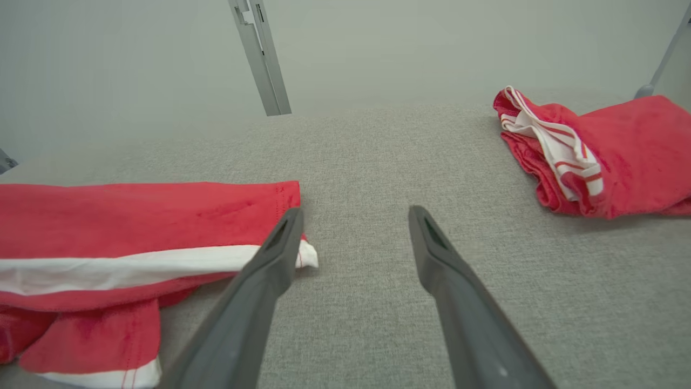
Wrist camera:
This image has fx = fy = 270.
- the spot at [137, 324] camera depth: 14.9 cm.
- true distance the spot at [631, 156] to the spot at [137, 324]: 35.1 cm.
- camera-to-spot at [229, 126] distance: 39.6 cm.
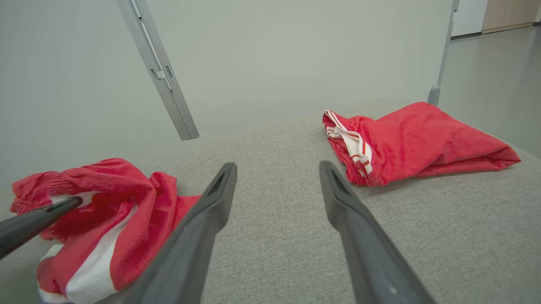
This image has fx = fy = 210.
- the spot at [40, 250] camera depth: 25.3 cm.
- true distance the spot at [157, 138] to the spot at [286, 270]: 76.0 cm.
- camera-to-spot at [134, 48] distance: 63.0 cm.
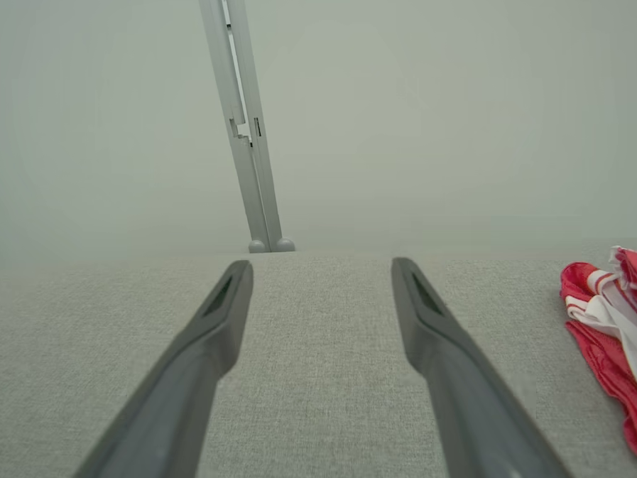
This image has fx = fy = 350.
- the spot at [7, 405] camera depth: 26.2 cm.
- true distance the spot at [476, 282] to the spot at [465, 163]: 38.4 cm.
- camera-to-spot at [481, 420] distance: 6.1 cm.
